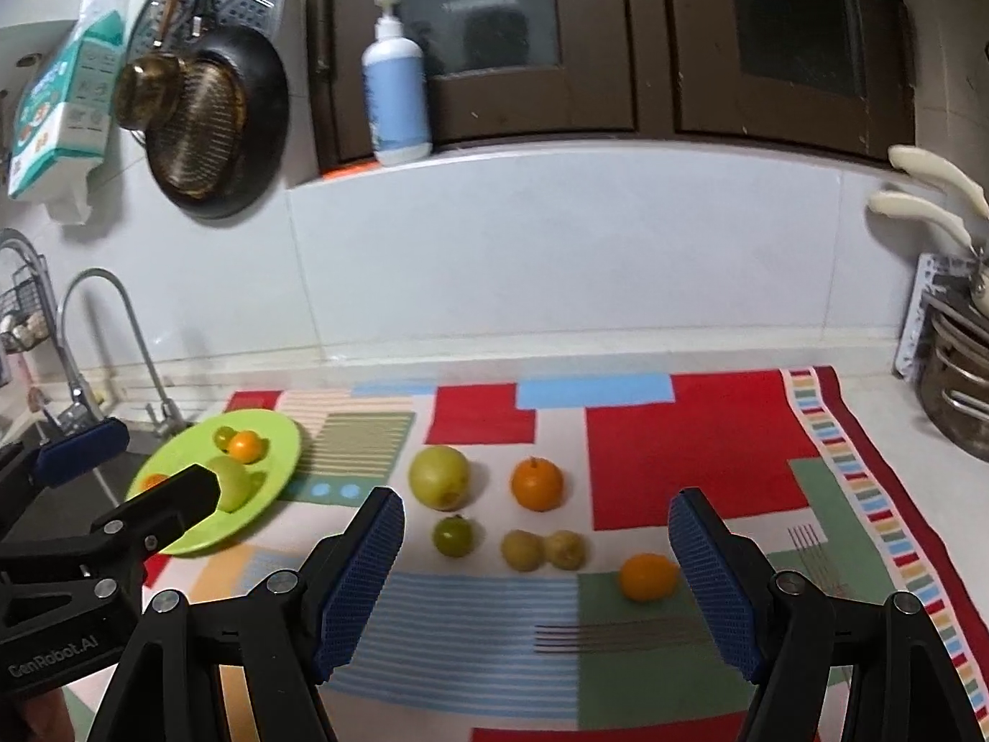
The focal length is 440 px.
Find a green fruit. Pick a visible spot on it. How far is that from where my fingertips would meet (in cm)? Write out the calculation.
Where the fingertips would meet: at (539, 493), depth ≈ 12.9 cm
Green fruit: at (440, 472), depth ≈ 31.4 cm
Ahead = object depth − fingertip depth = 31.4 − 12.9 = 18.5 cm
Right of the fingertips ≈ -7.1 cm
Down from the fingertips ≈ 3.8 cm
Straight-line distance = √(ahead² + right² + down²) = √(18.5² + (-7.1)² + 3.8²) = 20.2 cm
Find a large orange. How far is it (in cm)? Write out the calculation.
Location: (535, 481)
Edge pixels: (510, 481), (563, 487)
Apparent span = √((563 − 510)² + (487 − 481)²) = 53 px
Physical span ≈ 3.9 cm
Depth = focal length × physical span / apparent span = 440 × 3.9 / 53 = 32.4 cm
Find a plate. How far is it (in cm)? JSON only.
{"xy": [188, 449], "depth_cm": 38.6}
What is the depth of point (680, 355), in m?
0.448
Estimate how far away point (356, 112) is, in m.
0.412
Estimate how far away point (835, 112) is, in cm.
37.3
